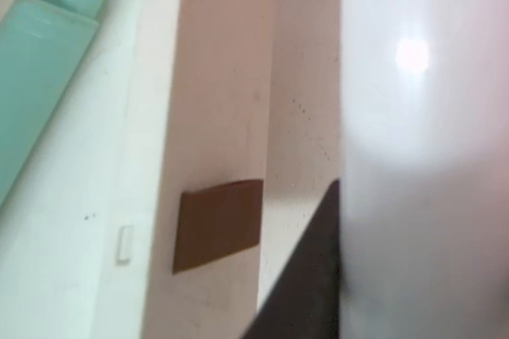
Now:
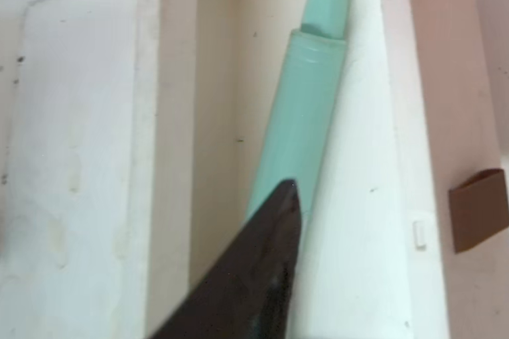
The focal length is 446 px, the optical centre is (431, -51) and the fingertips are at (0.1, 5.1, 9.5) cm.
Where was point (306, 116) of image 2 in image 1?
[7, 108]
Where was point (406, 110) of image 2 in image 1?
[149, 86]
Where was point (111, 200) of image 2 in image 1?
out of view
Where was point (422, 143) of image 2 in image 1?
[158, 127]
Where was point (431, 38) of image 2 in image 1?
[204, 10]
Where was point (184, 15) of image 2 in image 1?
out of view
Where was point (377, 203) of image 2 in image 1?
[88, 233]
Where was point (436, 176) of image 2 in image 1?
[167, 171]
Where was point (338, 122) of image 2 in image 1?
[55, 123]
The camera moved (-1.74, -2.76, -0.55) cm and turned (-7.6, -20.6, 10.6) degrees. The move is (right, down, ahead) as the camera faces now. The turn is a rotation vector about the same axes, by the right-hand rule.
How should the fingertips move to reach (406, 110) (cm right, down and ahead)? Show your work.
Same point in image 1: (149, 86)
Lens distortion: small
With the camera's turn undone = (149, 86) rotated by (7.6, 20.6, -10.6) degrees = (362, 38)
Disparity in y = 38 - 110 = -72 px
Pixels from centre = 38 - (-51) = 89 px
Depth = (focal length · move down - pixels from centre · move ahead) / disparity = (446 · (-2.76) - 89 · (-0.55)) / (-72) = (-1230.96 - (-48.95)) / (-72) = -1182.01 / (-72) = 16.4 cm
Right of the camera ≈ -0.9 cm
Down from the camera ≈ 5.5 cm
Offset = (right, down, depth) - fingertips = (-0.9, 5.5, 16.4) - (0.1, 5.1, 9.5) = (-1.0, 0.4, 6.9) cm
Would closing now pinch that exact spot? no
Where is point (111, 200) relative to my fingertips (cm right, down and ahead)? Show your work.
Same point in image 1: out of view, so can't triangulate
Depth ≈ 23.5 cm
Right of the camera ≈ -16.8 cm
Down from the camera ≈ 12.4 cm
Offset = (right, down, depth) - fingertips = (-16.8, 12.4, 23.5) - (0.1, 5.1, 9.5) = (-16.9, 7.3, 14.0) cm
Would closing now pinch that exact spot? no
